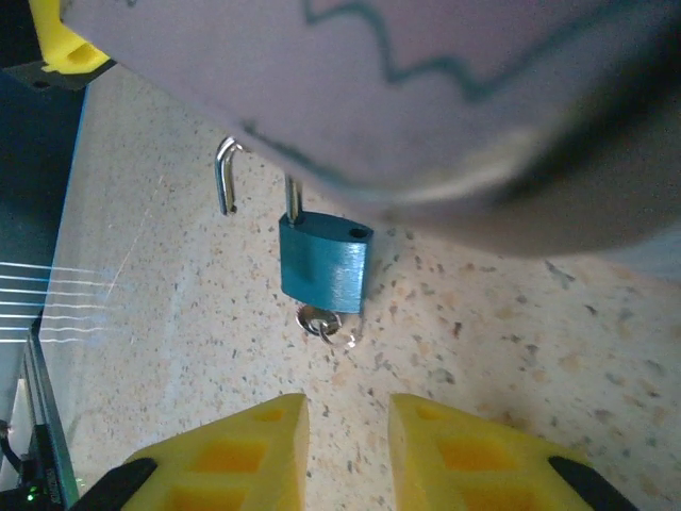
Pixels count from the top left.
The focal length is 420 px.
The separation between the fingertips and the key at 320,320 measures 4.2 centimeters.
